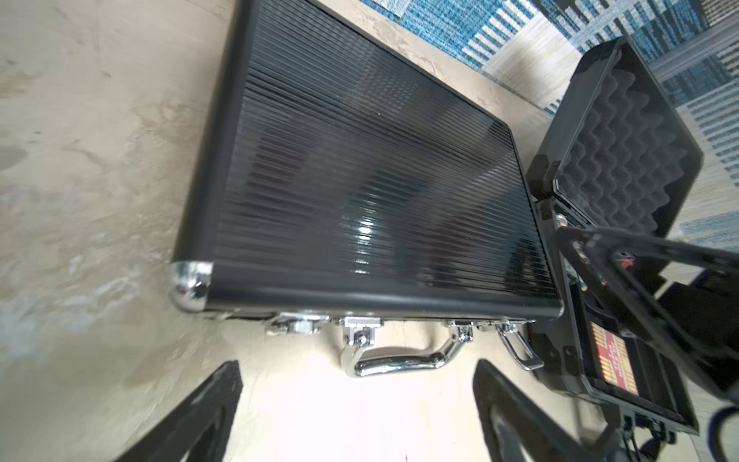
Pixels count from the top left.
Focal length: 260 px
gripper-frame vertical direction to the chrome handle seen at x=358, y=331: down
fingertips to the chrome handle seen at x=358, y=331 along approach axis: 52 mm
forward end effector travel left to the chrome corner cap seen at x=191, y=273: 20 mm
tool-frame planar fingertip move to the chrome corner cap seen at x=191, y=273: left: 65 mm; up: 26 mm
